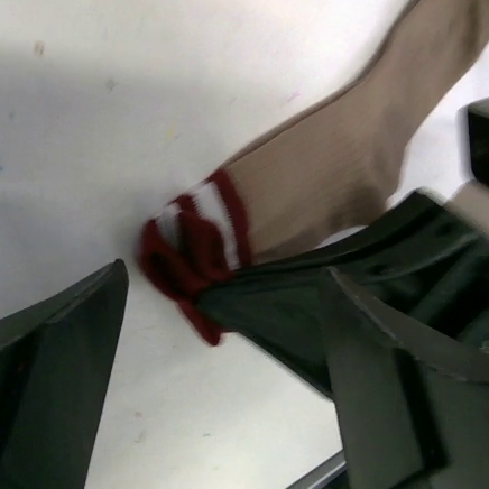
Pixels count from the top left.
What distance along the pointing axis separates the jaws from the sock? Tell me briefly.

The gripper's remaining advance to be level with the sock is 10 centimetres.

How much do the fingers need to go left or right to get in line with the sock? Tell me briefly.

The side offset from the fingertips to the sock works out to 5 centimetres right.

